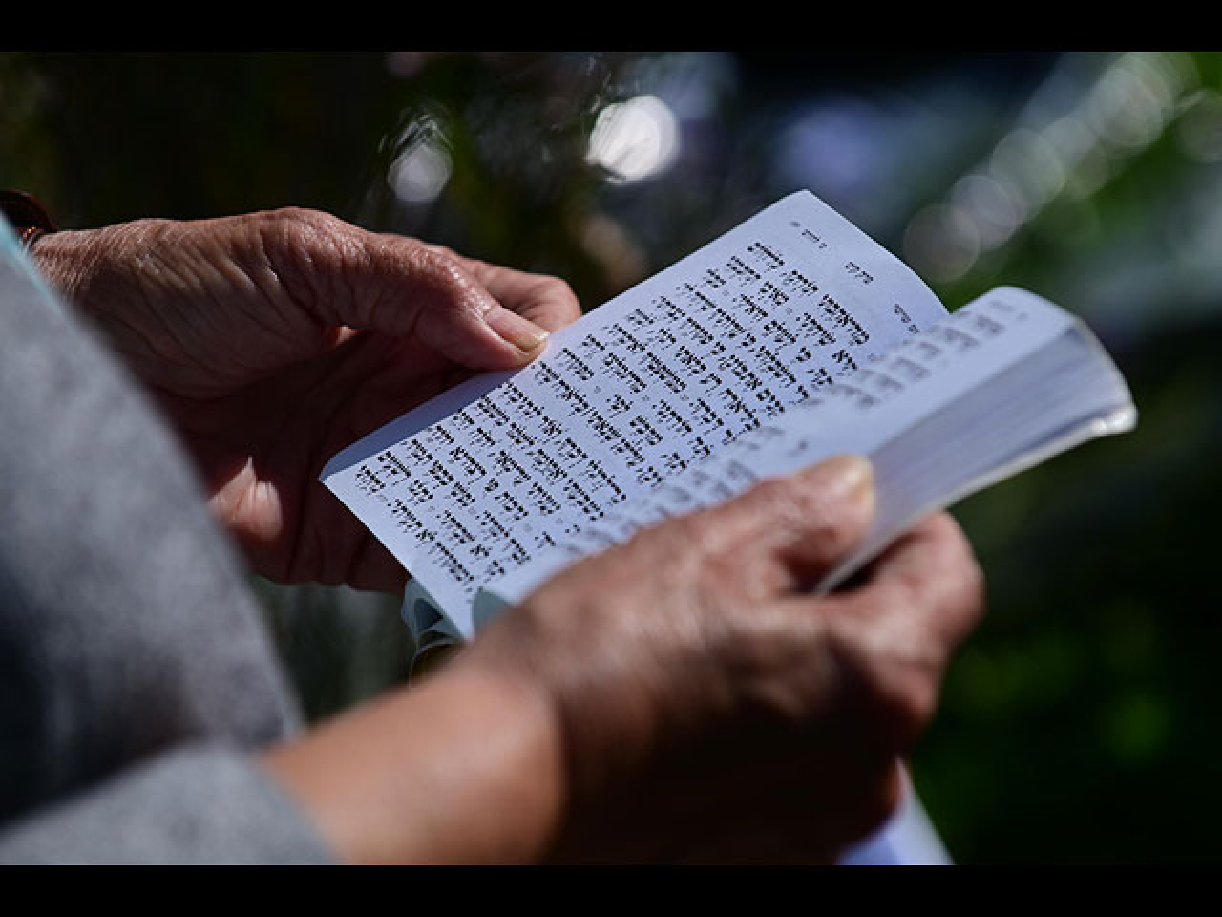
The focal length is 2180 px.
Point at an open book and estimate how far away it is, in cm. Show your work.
Pixel: (724, 411)
Edge pixels: (346, 503), (1079, 325)
Size in pixels = sqrt((1079 - 346)^2 + (503 - 325)^2) = 754 px
Physical size ≈ 16.0 cm
Distance = focal length * physical size / size in pixels = 2180 * 16.0 / 754 = 46.3 cm
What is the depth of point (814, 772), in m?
0.366
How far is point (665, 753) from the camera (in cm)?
35.6
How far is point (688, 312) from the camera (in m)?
0.490
